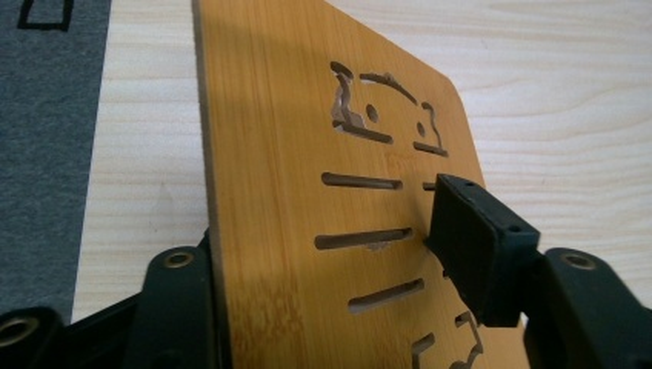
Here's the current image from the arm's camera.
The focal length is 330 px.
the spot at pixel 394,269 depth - 9 cm.
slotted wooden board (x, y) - 322,185
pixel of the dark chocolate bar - Not in this picture.
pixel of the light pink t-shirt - No light pink t-shirt in this image.
